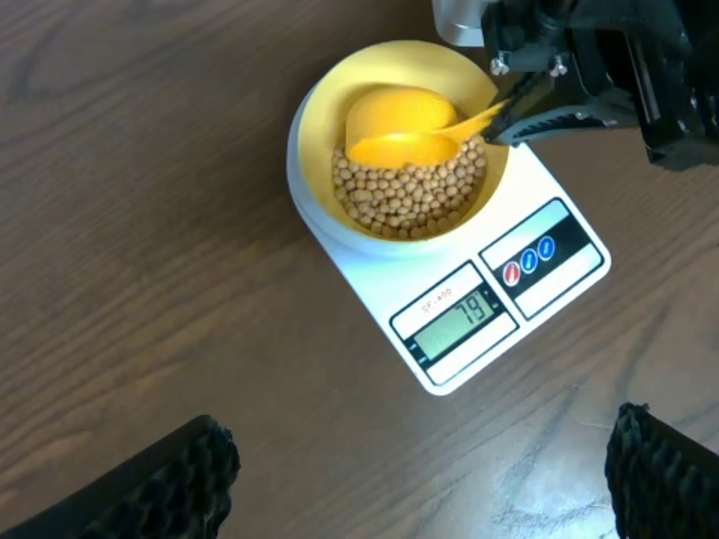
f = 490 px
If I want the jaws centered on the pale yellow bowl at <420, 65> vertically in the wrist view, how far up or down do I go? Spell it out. Up five centimetres.
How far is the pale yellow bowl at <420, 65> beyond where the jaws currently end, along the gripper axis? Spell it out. Twenty-four centimetres.
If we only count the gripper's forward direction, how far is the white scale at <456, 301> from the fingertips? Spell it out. Twenty-one centimetres.
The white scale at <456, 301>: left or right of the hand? Right.
